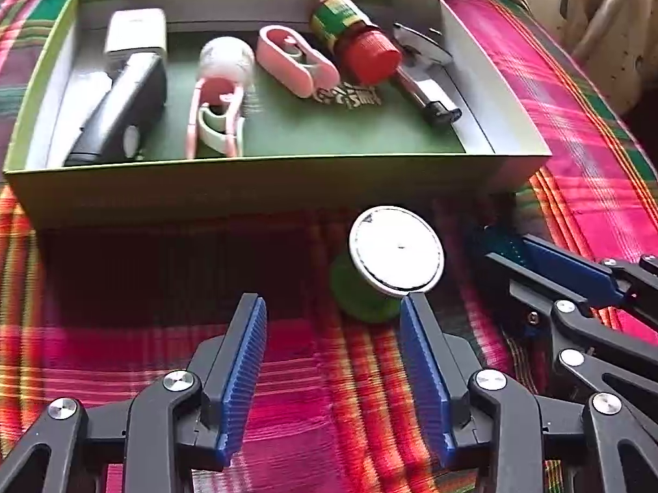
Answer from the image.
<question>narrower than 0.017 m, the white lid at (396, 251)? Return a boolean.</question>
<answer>False</answer>
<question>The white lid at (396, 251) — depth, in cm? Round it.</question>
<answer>13 cm</answer>
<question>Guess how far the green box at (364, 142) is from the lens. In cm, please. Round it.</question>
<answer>20 cm</answer>
